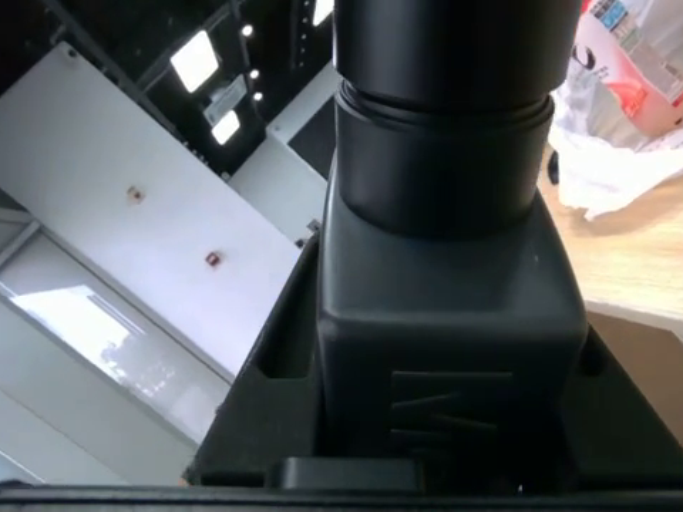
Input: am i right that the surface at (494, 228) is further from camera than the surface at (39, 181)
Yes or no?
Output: no
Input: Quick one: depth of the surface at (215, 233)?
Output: roughly 3.85 m
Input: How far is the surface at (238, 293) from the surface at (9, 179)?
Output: roughly 1.89 m
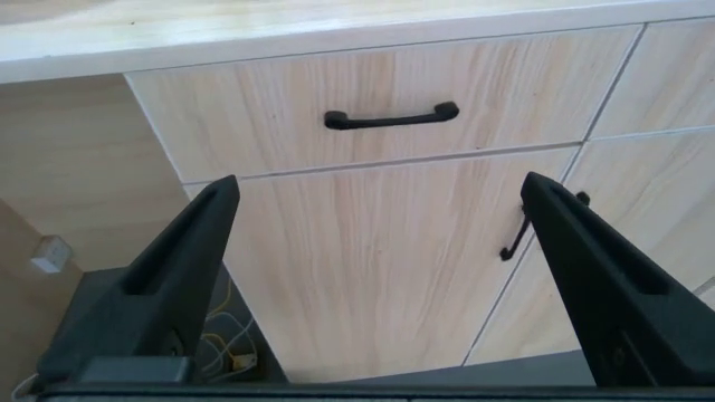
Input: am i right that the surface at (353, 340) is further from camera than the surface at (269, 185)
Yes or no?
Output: yes
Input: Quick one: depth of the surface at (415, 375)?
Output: roughly 1.02 m
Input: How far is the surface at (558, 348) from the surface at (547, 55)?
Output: roughly 0.95 m
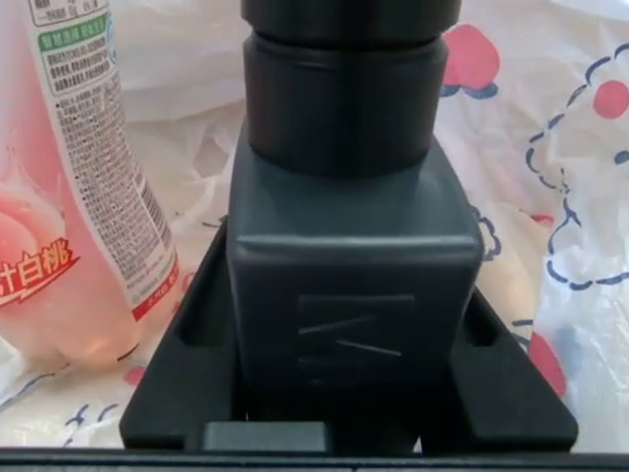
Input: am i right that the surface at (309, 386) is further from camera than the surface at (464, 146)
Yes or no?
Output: no
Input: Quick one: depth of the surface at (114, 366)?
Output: roughly 0.15 m
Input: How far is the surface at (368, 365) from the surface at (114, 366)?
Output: roughly 0.12 m
